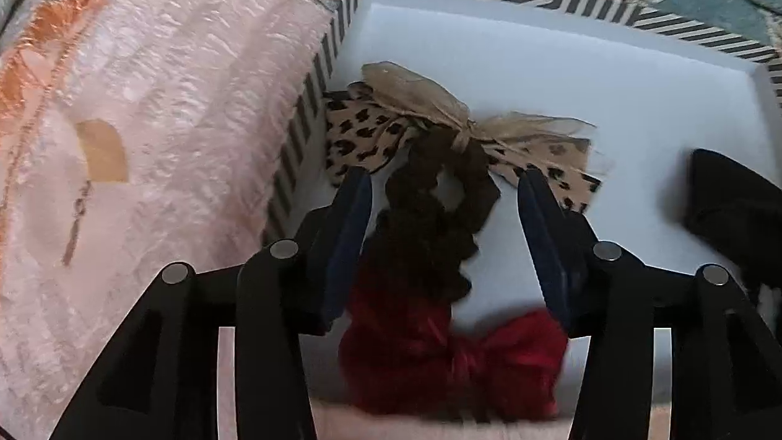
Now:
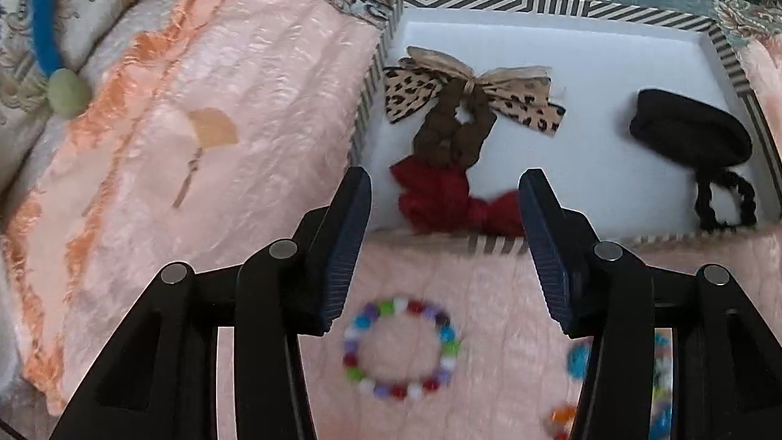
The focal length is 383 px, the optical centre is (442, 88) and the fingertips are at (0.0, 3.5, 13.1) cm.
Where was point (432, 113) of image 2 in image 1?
[398, 183]
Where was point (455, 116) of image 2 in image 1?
[434, 190]
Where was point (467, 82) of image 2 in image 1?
[459, 134]
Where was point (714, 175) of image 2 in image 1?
[763, 276]
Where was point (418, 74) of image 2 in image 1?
[379, 107]
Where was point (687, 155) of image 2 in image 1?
[737, 247]
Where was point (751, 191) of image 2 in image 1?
out of view
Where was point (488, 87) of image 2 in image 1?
[492, 145]
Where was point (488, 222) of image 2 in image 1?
[478, 373]
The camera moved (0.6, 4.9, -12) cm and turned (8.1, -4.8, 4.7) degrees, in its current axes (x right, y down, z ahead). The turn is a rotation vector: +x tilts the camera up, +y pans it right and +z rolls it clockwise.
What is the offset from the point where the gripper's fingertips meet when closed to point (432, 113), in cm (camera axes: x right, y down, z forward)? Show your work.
In image 1: (398, 183)
Lens distortion: small
Corrected for the turn = (398, 183) rotated by (-8.1, 4.8, -4.7) degrees = (440, 244)
Disparity in y = 244 - 113 = 131 px
Pixels from centre = 244 - 88 = 156 px
Depth = (focal length * move down - pixels from centre * move ahead) / disparity = (383 * 4.9 - 156 * (-12)) / 131 = (1876.7 - (-1872)) / 131 = 3748.7 / 131 = 28.6 cm
Right of the camera = (x - centre x) * depth / focal length = (432 - 442) * 28.6 / 383 = -0.7 cm
Down from the camera = (y - centre y) * depth / focal length = (113 - 88) * 28.6 / 383 = 1.9 cm
Offset = (right, down, depth) - fingertips = (-0.7, 1.9, 28.6) - (0.0, 3.5, 13.1) = (-0.7, -1.6, 15.5) cm
Is that point where the fingertips would close? no
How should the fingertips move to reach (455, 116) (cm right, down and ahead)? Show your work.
In image 1: (434, 190)
Lens distortion: small
Corrected for the turn = (434, 190) rotated by (-8.1, 4.8, -4.7) degrees = (478, 250)
Disparity in y = 250 - 116 = 134 px
Pixels from centre = 250 - 88 = 162 px
Depth = (focal length * move down - pixels from centre * move ahead) / disparity = (383 * 4.9 - 162 * (-12)) / 134 = (1876.7 - (-1944)) / 134 = 3820.7 / 134 = 28.5 cm
Right of the camera = (x - centre x) * depth / focal length = (455 - 442) * 28.5 / 383 = 1.0 cm
Down from the camera = (y - centre y) * depth / focal length = (116 - 88) * 28.5 / 383 = 2.1 cm
Offset = (right, down, depth) - fingertips = (1.0, 2.1, 28.5) - (0.0, 3.5, 13.1) = (1.0, -1.4, 15.4) cm
Is that point where the fingertips would close? no
